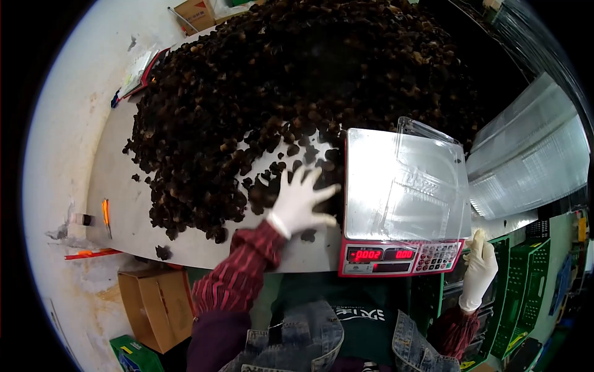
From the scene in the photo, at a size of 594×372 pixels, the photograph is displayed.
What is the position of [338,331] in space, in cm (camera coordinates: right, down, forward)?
(3.5, 19.5, 22.3)

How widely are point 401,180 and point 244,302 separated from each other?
38.0 centimetres

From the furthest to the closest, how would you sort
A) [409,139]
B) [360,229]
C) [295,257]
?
[295,257] → [409,139] → [360,229]

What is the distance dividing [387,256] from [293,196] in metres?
0.233

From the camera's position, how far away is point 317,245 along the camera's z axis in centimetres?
42.8

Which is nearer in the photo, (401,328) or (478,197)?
(401,328)

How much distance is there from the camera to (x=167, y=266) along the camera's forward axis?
1.287 meters

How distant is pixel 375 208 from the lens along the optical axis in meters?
0.333

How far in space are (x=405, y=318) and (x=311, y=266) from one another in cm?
24.2

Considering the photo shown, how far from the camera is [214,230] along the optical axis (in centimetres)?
44.0

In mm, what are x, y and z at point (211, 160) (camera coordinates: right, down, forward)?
(-273, -93, 448)

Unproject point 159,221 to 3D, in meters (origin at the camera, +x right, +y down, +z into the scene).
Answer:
(-0.474, 0.079, 0.437)

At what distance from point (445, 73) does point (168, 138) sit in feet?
2.767

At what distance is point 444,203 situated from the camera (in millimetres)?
329

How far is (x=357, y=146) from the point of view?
14.14 inches

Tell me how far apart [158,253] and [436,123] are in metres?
0.906

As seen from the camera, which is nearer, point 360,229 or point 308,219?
point 360,229

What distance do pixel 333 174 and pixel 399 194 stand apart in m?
0.161

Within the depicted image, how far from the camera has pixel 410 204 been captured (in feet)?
1.086

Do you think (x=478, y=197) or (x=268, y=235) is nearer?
(x=268, y=235)

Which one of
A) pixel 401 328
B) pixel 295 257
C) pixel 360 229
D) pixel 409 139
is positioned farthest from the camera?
pixel 295 257

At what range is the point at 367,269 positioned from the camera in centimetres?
37.0

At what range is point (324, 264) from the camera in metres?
0.419
